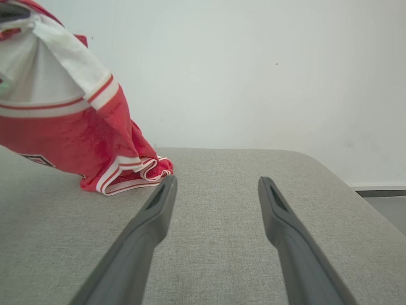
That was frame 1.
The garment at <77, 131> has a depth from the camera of twenty-five centimetres.
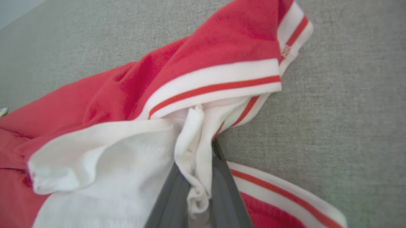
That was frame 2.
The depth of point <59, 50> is twenty centimetres.
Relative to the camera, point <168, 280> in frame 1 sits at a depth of twenty centimetres.
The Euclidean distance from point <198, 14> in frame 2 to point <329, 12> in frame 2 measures nine centimetres.
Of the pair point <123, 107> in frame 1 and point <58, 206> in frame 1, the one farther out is point <58, 206> in frame 1.
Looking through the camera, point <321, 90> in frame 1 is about sixty-nine centimetres away.
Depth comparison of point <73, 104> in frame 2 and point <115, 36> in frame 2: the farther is point <115, 36> in frame 2.
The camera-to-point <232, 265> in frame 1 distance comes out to twenty-two centimetres.
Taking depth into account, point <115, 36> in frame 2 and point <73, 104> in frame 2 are eight centimetres apart.
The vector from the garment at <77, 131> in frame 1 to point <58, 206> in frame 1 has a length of twelve centimetres.
